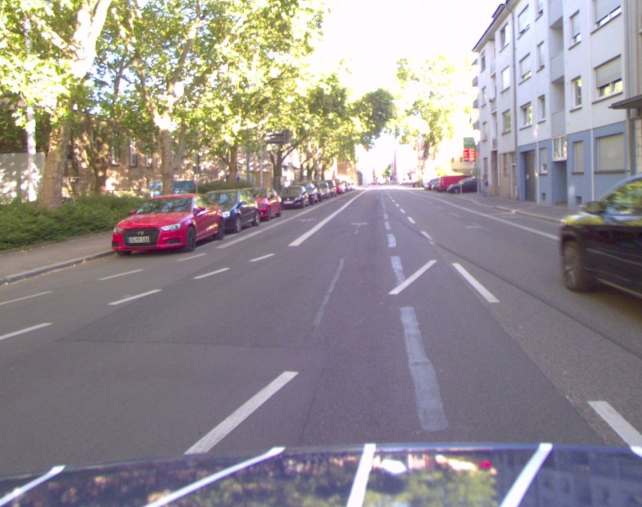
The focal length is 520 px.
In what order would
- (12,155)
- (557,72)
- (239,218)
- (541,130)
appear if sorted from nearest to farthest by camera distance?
(239,218), (557,72), (541,130), (12,155)

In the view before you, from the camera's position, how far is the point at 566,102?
71.9 ft

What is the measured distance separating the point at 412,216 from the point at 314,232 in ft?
22.3

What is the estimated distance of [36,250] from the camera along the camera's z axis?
1394 centimetres

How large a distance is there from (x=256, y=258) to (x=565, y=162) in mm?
19040

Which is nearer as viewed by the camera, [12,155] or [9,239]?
[9,239]

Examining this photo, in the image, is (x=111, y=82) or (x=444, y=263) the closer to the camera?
(x=444, y=263)

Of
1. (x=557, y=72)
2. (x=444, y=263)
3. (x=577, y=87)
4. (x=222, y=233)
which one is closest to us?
(x=444, y=263)

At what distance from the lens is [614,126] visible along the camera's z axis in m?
17.5

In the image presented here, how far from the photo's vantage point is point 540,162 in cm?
2664

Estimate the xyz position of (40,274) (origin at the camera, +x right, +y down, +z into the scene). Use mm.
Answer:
(-5503, 318, 11188)

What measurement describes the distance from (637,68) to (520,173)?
15.5m

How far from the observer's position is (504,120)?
34.2 m

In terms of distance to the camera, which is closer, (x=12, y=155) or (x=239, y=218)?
(x=239, y=218)

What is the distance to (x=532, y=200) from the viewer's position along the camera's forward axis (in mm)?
29738

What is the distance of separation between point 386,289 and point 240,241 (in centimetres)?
843

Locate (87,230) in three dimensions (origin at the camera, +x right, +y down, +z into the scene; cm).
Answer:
(-680, -79, 1627)

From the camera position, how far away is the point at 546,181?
25684 millimetres

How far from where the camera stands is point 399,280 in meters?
8.73

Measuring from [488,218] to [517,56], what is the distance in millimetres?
14670

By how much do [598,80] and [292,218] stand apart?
14.5 meters

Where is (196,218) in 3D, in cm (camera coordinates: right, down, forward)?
(-303, -95, 1354)

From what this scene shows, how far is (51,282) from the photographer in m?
10.6
